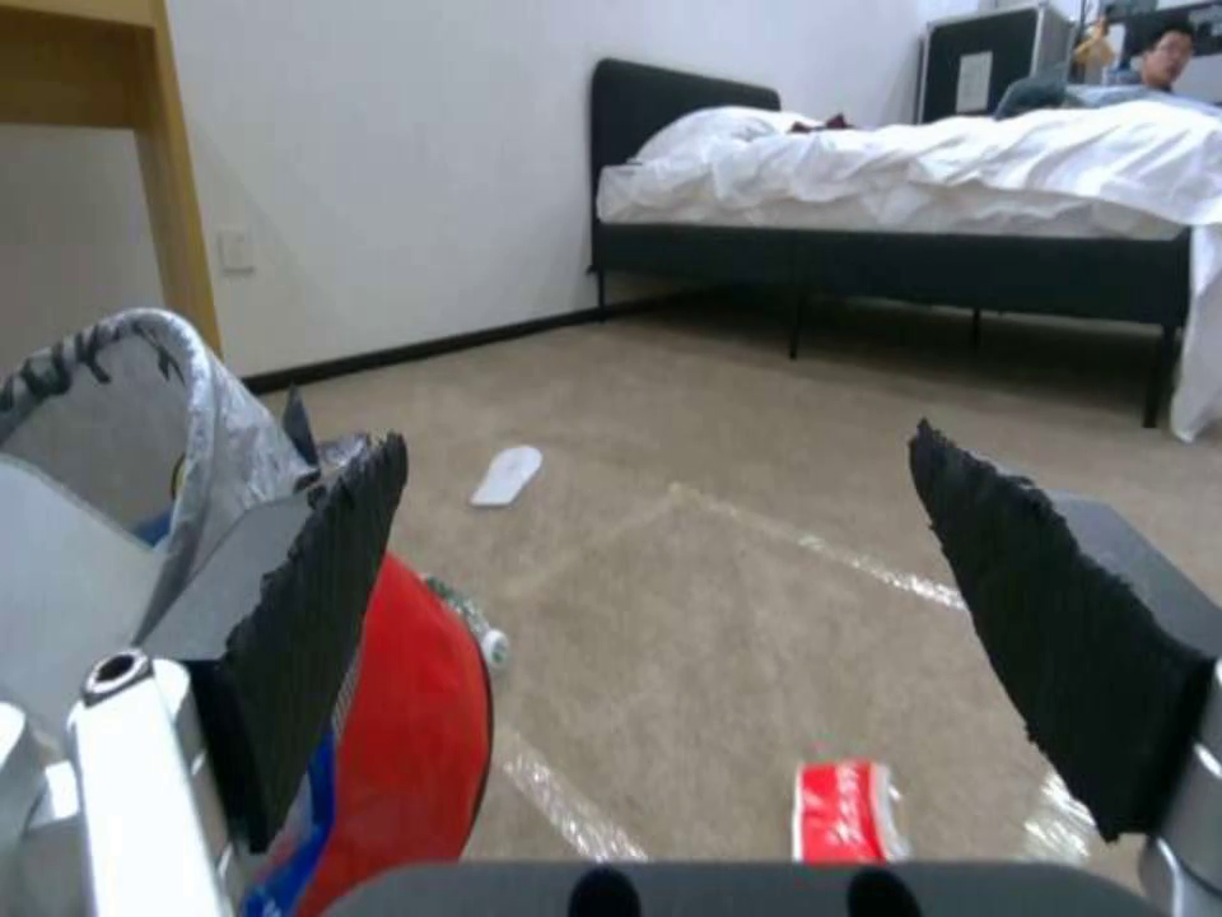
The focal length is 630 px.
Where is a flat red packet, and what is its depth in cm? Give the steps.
Location: (845, 808)
Edge pixels: (792, 811), (892, 811)
Size in pixels = 892 - 792 = 100 px
Actual size: about 8.5 cm
Depth = focal length * actual size / size in pixels = 630 * 8.5 / 100 = 53.5 cm
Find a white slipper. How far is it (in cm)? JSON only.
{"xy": [505, 476], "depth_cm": 130.3}
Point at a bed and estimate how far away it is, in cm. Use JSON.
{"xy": [918, 190], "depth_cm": 174.4}
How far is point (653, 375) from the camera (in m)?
1.998
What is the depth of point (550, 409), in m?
1.708
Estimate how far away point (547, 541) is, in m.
1.063
